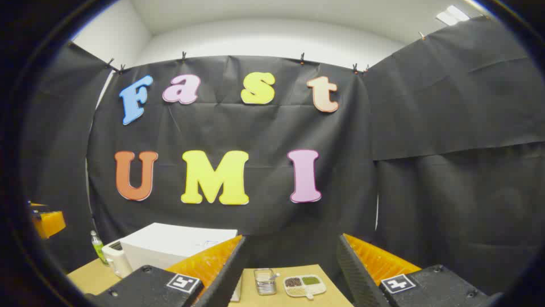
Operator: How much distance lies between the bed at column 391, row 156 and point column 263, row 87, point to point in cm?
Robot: Can't see any bed.
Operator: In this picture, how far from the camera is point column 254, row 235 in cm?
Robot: 84.5
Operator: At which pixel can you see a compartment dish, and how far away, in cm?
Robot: column 304, row 285, 55.2 centimetres
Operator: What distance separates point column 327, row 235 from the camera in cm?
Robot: 88.2
